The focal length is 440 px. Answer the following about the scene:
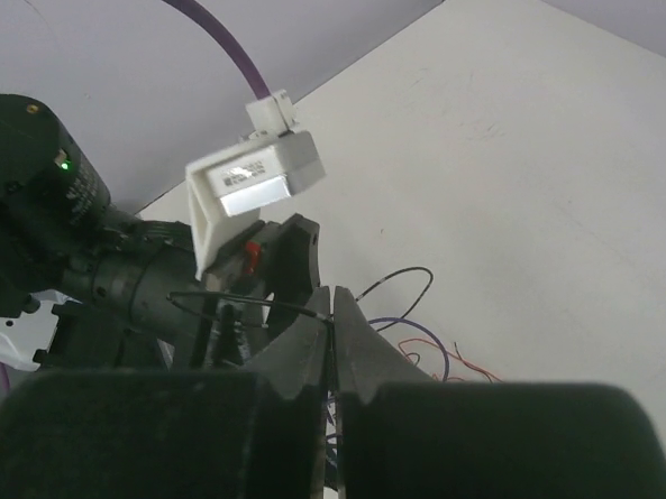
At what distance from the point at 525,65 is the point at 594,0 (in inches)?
4.65

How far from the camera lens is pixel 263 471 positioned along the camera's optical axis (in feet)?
0.122

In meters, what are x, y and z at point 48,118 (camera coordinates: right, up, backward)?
(-0.119, 0.055, -0.182)

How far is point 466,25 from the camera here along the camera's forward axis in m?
0.690

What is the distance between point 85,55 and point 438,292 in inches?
21.17

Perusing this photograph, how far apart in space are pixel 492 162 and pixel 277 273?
0.405 m

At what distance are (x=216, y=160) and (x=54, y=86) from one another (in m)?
0.526

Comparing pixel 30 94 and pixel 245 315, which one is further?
pixel 30 94

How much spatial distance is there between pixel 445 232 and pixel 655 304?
8.73 inches

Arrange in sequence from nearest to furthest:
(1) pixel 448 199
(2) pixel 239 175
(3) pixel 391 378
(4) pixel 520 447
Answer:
(4) pixel 520 447 → (3) pixel 391 378 → (2) pixel 239 175 → (1) pixel 448 199

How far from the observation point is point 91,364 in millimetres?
436

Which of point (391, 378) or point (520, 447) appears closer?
point (520, 447)

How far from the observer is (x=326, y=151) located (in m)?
0.643

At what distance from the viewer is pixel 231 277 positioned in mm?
207

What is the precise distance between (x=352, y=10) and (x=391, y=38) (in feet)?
0.262

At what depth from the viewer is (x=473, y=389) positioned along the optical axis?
0.033 m

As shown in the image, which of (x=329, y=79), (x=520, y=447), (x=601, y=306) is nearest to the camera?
(x=520, y=447)

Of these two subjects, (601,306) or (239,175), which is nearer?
(239,175)

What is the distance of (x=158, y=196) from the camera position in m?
0.766

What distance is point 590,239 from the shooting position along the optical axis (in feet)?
1.560

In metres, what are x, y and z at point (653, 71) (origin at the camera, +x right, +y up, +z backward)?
(0.408, 0.227, -0.553)

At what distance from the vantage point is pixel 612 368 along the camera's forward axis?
0.411m

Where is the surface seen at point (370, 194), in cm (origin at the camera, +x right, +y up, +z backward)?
(4.9, 7.3, -58.5)
